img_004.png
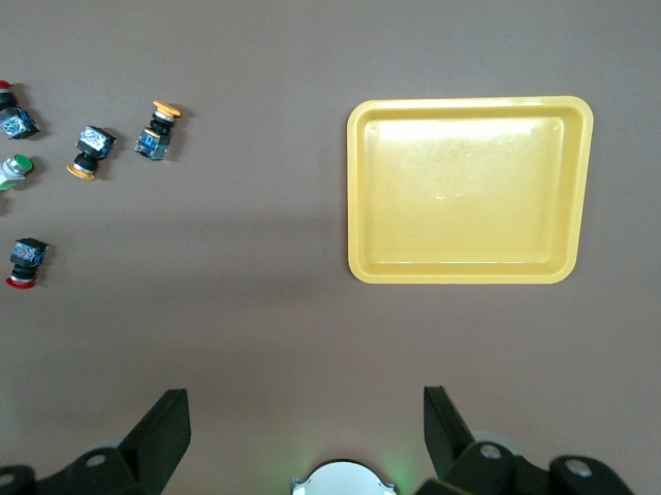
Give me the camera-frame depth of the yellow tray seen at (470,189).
Roughly 589mm

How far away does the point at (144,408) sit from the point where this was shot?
Roughly 716mm

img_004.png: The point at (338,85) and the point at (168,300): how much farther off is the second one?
Roughly 96mm

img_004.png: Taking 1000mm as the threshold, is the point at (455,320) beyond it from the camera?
No

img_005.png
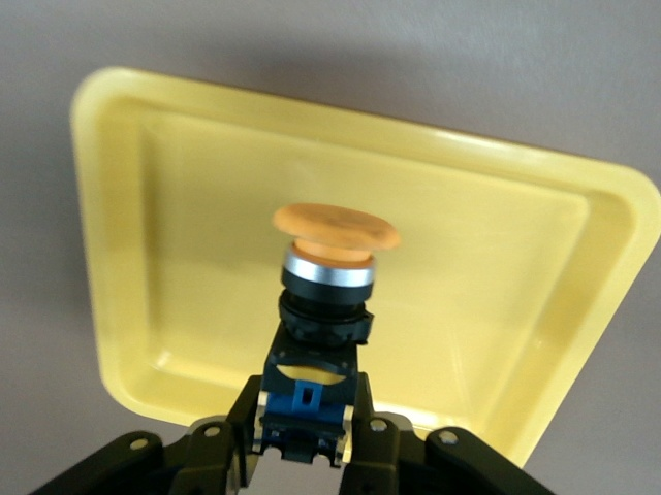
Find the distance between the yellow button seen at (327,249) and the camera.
Roughly 141mm

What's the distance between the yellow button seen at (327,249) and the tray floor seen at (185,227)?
Roughly 171mm

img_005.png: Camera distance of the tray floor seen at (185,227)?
Roughly 278mm

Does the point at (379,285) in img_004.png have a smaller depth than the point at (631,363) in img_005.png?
No

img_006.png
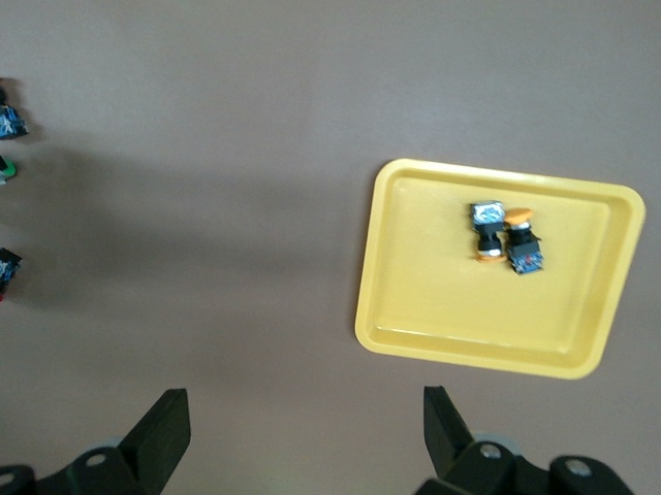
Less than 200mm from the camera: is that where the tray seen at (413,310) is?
No

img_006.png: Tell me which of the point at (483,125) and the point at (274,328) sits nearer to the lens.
The point at (483,125)

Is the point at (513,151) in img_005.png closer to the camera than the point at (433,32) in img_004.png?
Yes

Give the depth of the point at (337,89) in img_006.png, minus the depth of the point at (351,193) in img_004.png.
-80mm

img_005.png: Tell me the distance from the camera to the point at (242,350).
Roughly 319mm

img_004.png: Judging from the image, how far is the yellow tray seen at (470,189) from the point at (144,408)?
Roughly 674mm

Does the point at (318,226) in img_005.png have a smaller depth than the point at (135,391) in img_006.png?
Yes

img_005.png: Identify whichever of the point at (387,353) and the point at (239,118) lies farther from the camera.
The point at (387,353)

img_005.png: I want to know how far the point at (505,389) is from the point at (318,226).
Roughly 240mm

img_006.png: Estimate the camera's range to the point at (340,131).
Roughly 512mm

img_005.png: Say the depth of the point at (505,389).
Roughly 301mm

